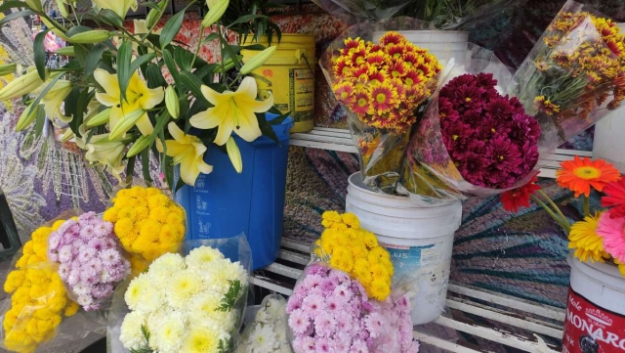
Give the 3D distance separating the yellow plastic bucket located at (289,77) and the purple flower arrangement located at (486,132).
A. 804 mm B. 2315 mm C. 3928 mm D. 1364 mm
A
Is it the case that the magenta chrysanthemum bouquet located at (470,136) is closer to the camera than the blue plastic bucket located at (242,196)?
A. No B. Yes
B
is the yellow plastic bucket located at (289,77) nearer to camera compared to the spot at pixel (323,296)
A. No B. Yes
A
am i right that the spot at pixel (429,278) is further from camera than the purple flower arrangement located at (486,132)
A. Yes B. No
A
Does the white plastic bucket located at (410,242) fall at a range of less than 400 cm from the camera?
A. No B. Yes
B
